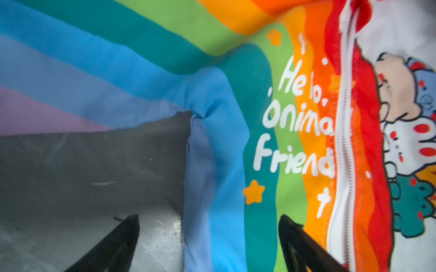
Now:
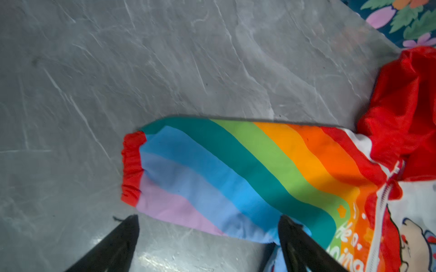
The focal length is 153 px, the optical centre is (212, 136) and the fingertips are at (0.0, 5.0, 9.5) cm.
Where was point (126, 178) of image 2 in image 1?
out of view
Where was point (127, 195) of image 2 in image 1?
out of view
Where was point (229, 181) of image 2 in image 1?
[97, 52]
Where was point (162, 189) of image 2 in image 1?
out of view
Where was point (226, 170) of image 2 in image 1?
[89, 38]
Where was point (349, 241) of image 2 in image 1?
[305, 93]
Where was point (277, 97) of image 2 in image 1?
out of view
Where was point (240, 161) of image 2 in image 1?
[114, 23]
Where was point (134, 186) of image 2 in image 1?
out of view
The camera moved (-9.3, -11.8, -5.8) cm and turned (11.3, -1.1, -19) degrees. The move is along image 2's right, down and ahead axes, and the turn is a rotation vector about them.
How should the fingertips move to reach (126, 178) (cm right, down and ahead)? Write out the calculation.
Match in image 1: out of view, so can't triangulate
Depth by eye: about 16.6 cm
Right of the camera: about -9.3 cm
Down from the camera: about 4.2 cm
From the fingertips = (right, down, depth) - fingertips = (-9.3, 4.2, 16.6) - (0.0, 5.0, 9.5) = (-9.3, -0.8, 7.1) cm
Between the fingers? no
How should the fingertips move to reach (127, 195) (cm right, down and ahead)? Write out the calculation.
Match in image 1: out of view, so can't triangulate
Depth by eye: about 16.3 cm
Right of the camera: about -9.0 cm
Down from the camera: about 5.9 cm
From the fingertips = (right, down, depth) - fingertips = (-9.0, 5.9, 16.3) - (0.0, 5.0, 9.5) = (-9.0, 0.9, 6.8) cm
Between the fingers? no
